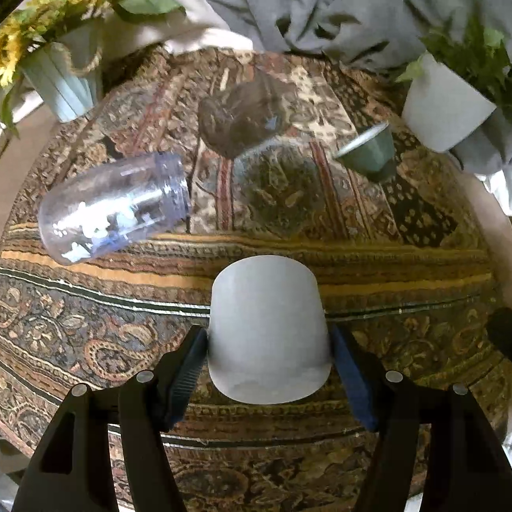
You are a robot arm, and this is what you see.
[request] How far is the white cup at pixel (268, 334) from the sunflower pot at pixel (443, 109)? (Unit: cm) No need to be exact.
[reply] Estimated: 39 centimetres.
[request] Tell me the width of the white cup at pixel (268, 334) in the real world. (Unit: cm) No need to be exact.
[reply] Something like 6 centimetres.
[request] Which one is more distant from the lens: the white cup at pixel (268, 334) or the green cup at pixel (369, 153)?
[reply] The green cup, it's more distant.
